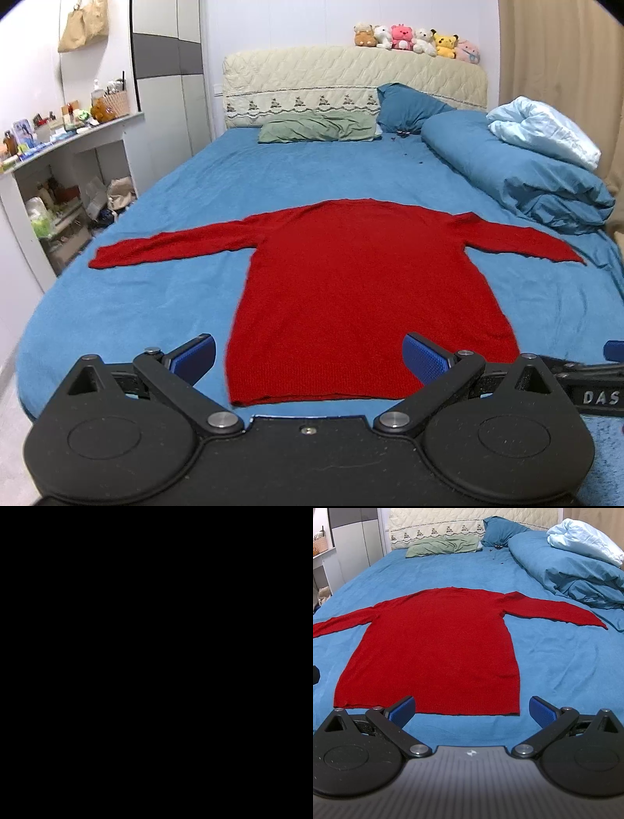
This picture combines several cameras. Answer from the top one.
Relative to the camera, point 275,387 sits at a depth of 0.310 meters.
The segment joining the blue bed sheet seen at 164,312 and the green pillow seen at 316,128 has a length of 1.283 meters.
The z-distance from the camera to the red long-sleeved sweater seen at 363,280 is 0.471 meters.
